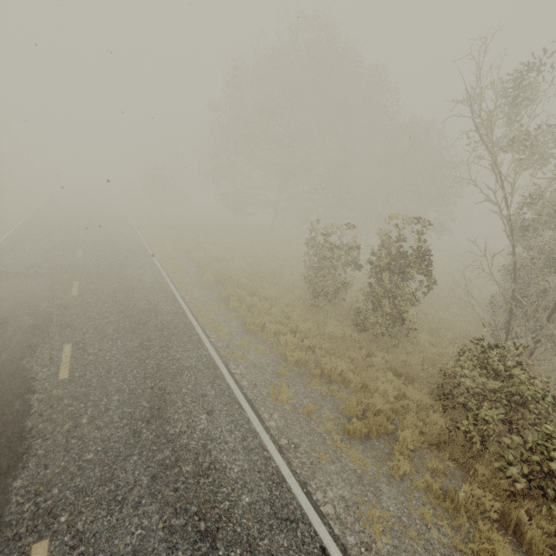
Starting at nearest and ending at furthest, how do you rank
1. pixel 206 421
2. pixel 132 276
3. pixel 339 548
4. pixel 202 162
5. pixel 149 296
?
pixel 339 548
pixel 206 421
pixel 149 296
pixel 132 276
pixel 202 162

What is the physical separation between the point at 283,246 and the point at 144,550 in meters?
22.3

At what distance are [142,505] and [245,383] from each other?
3589 mm

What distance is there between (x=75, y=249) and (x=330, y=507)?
16914 millimetres

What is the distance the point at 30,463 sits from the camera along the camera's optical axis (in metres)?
4.60

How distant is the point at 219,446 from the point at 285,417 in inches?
71.9

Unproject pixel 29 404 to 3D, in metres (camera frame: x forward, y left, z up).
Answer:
(5.66, 5.05, -2.57)

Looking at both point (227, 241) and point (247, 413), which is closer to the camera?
point (247, 413)

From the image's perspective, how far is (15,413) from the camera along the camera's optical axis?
541 centimetres

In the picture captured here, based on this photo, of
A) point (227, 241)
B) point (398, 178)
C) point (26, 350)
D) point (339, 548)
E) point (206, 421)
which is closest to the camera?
point (339, 548)

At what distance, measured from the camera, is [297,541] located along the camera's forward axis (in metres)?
4.23

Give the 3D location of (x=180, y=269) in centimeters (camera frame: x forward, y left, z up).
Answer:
(1541, 542, 46)

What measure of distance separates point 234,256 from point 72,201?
79.4 feet

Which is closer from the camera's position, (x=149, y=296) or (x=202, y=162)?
(x=149, y=296)

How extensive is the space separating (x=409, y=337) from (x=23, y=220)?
2635 centimetres

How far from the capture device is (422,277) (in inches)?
861

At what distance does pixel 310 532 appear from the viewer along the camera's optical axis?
172 inches

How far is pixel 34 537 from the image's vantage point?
12.2 ft

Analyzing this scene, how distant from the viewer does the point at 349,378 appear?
8.32 m

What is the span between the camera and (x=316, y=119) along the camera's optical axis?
27.4 metres

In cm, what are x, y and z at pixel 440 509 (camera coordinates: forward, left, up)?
(522, -304, -435)

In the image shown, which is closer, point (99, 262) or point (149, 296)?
point (149, 296)

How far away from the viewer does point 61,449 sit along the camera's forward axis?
4887 mm
